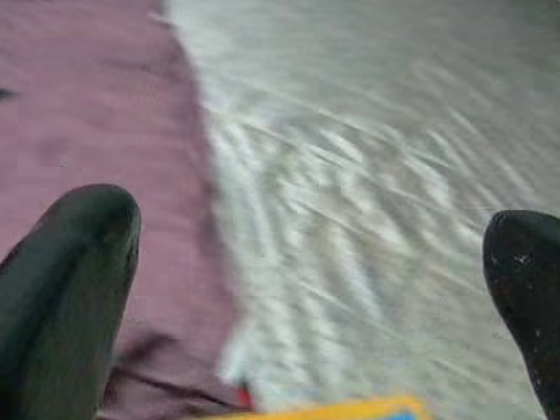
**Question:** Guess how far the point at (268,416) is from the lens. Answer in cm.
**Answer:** 34.0 cm

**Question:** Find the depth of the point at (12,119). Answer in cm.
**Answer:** 54.9 cm

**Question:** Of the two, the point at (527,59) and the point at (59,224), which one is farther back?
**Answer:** the point at (527,59)

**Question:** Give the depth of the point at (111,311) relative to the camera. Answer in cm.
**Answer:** 8.8 cm

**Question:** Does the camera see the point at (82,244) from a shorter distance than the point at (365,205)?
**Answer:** yes

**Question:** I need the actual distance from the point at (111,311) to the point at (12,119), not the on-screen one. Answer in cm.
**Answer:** 53.3 cm

